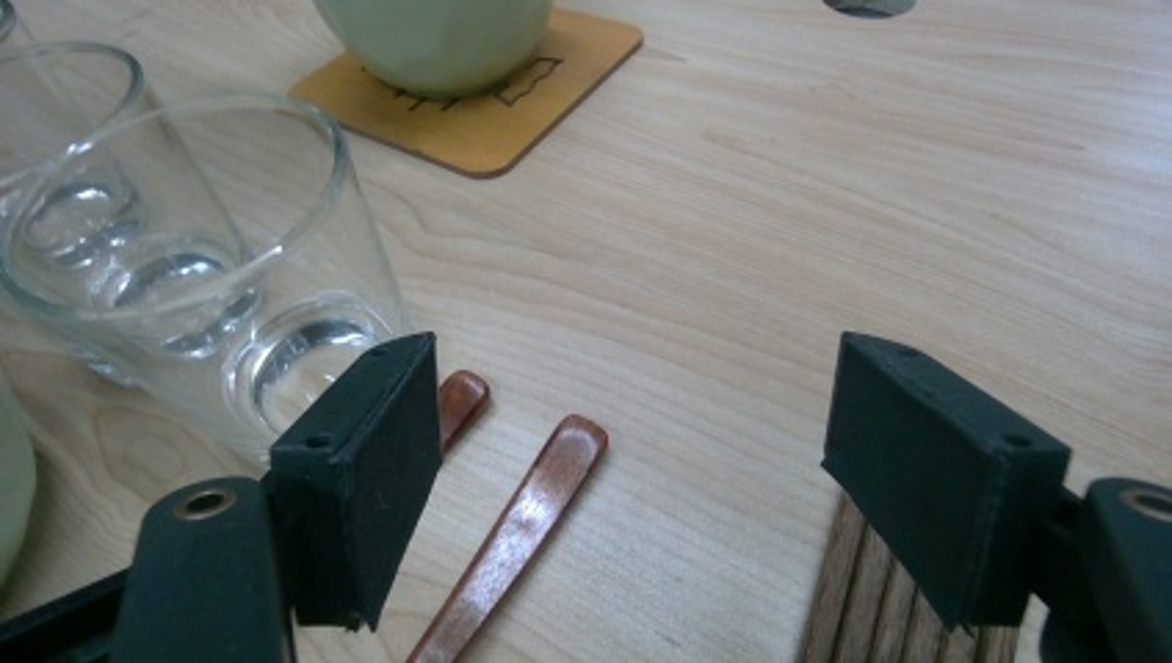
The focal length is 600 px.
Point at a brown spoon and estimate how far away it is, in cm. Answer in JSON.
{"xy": [576, 448], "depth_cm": 17.2}
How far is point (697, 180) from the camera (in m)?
0.248
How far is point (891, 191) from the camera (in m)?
0.236
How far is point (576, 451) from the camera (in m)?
0.171
